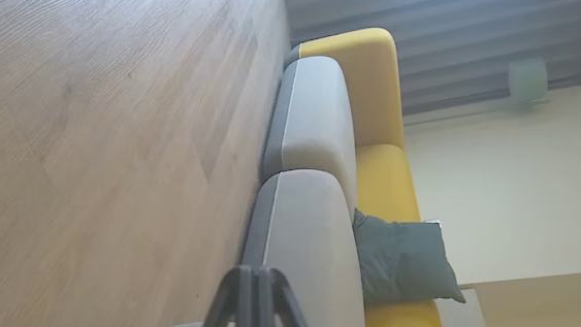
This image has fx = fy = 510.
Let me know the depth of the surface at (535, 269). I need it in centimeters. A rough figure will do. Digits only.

236

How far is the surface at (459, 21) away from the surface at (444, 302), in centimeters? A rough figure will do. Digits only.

207

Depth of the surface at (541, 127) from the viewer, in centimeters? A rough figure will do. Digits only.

329

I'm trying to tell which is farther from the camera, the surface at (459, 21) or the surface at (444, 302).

surface at (459, 21)

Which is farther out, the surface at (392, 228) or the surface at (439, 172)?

surface at (439, 172)

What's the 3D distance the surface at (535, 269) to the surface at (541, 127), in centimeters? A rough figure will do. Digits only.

125

